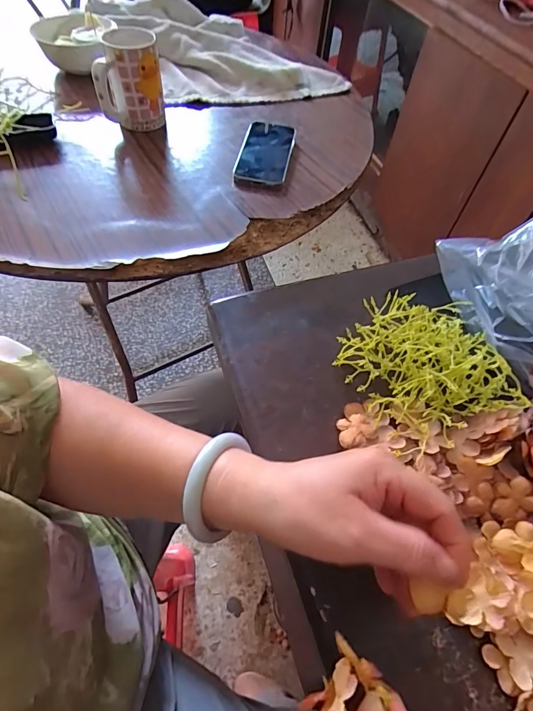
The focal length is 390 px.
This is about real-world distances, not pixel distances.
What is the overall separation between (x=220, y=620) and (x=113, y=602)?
680mm

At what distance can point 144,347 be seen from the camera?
1325 mm

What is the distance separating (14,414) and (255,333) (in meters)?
0.213

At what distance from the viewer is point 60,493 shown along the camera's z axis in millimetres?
296

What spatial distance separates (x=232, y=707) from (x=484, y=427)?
404 millimetres

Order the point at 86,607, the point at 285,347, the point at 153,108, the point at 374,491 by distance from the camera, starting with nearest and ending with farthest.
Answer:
the point at 374,491
the point at 86,607
the point at 285,347
the point at 153,108

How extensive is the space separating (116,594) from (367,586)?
22.8 cm

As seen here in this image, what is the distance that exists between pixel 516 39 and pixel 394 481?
4.046ft

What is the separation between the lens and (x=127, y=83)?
0.600 metres

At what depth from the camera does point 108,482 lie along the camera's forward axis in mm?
278

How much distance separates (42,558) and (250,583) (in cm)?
83.2

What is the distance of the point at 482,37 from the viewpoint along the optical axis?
38.84 inches

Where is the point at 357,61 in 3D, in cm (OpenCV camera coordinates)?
(47.6, -153.7, 203.7)

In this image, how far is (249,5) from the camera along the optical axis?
2.032 metres

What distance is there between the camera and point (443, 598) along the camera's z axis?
22.1cm

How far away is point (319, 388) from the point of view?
36.3 cm

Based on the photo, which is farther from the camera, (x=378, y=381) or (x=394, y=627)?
(x=378, y=381)

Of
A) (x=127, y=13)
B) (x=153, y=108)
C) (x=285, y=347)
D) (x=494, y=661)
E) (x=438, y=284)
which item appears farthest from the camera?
(x=127, y=13)

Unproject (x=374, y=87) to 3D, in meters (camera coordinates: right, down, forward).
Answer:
(0.662, -1.640, 2.388)

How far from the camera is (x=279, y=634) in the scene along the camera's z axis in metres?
0.895

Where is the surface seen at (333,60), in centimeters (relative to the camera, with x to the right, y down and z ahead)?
(37.3, -164.8, 217.9)

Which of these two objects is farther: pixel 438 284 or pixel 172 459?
pixel 438 284

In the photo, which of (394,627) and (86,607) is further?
(86,607)
